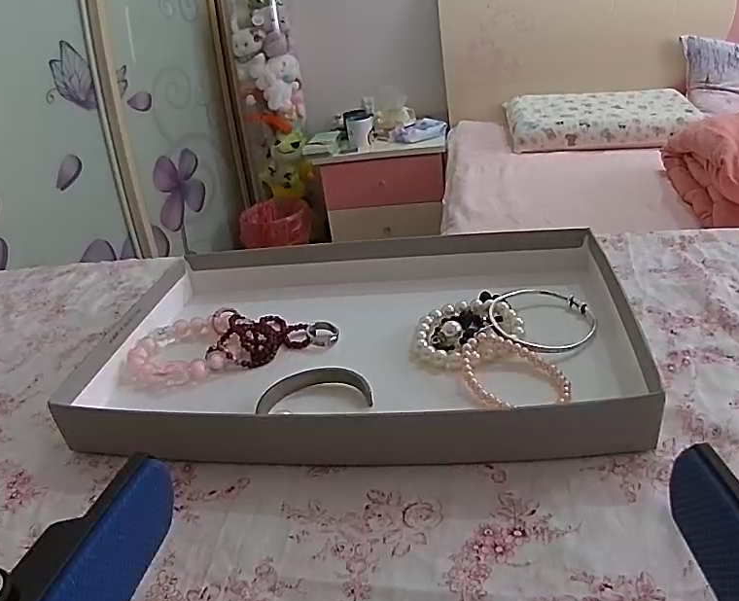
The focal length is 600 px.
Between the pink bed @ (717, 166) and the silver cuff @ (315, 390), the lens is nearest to the silver cuff.
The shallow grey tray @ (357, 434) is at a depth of 0.273 m.
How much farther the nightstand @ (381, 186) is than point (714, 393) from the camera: 1.808 m.
